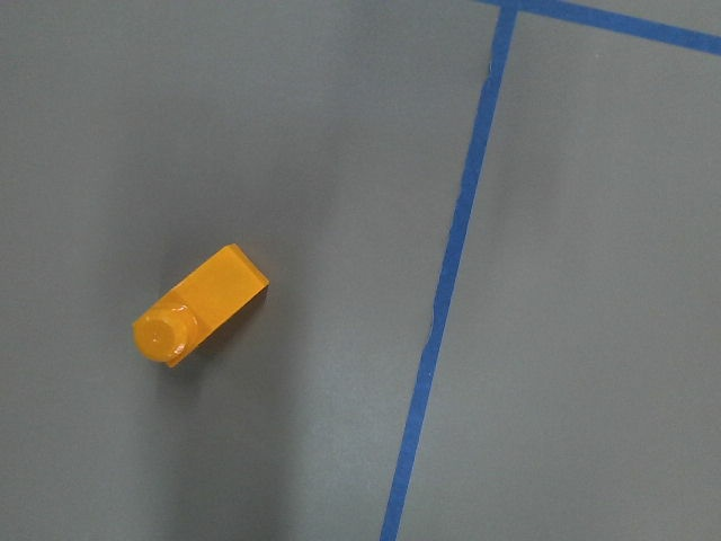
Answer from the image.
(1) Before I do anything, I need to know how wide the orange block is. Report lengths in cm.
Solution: 3.1 cm.
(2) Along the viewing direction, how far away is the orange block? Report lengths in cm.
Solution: 28.1 cm.
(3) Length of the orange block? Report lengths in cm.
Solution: 7.3 cm.
